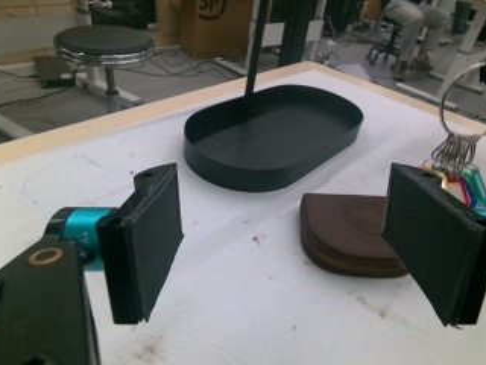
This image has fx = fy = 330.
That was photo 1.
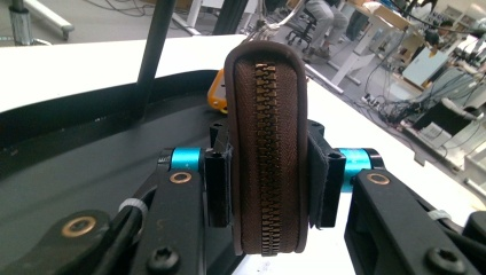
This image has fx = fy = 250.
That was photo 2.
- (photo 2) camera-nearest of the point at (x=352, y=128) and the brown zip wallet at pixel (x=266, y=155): the brown zip wallet at pixel (x=266, y=155)
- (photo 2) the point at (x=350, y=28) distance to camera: 331 centimeters
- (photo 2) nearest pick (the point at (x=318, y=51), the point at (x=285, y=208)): the point at (x=285, y=208)
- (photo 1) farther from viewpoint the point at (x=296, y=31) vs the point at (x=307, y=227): the point at (x=296, y=31)
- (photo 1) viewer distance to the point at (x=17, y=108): 170 centimeters
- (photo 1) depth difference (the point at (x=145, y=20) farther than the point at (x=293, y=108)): 197 centimeters
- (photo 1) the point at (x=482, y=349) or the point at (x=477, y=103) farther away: the point at (x=477, y=103)
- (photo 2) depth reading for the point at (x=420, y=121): 244 centimeters
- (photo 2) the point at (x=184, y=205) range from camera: 6 centimeters
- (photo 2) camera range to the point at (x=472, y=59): 270 centimeters
